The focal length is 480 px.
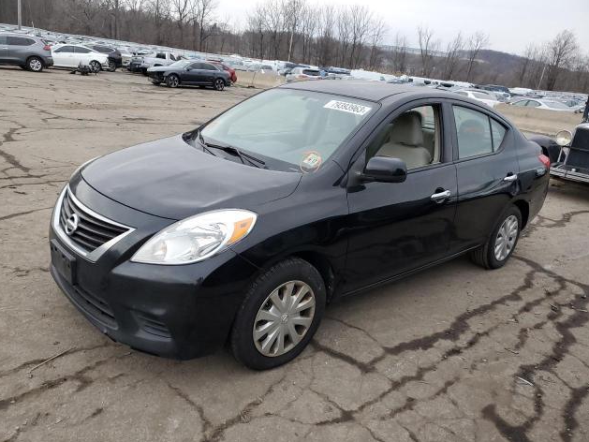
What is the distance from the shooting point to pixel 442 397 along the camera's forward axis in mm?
3001

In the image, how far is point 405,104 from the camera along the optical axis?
369cm

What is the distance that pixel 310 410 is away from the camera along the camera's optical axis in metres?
2.75

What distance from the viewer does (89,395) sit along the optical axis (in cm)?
266

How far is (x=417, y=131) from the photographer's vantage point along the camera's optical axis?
12.9 ft

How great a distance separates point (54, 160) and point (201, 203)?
5647mm

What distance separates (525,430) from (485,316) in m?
1.37

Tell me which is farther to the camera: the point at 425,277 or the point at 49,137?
the point at 49,137

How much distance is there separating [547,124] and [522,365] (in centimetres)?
2238

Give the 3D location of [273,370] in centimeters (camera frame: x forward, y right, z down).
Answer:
(305, -13, 94)

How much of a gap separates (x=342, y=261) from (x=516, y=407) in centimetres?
140

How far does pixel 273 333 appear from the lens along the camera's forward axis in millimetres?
2938

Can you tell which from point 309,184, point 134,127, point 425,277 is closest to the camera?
point 309,184

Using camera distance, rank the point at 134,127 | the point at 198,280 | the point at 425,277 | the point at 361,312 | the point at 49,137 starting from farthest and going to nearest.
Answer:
the point at 134,127, the point at 49,137, the point at 425,277, the point at 361,312, the point at 198,280

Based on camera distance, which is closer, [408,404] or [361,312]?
[408,404]

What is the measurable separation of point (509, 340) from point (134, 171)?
306cm

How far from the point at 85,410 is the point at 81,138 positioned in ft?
25.8

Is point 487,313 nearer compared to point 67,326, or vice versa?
point 67,326

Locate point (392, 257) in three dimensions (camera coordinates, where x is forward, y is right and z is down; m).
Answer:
(3.61, 0.73, 0.28)

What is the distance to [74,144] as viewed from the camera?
341 inches

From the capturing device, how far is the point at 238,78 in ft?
118

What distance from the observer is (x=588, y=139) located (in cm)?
868

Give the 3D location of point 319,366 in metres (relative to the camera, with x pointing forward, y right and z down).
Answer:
(3.14, 0.16, 0.95)
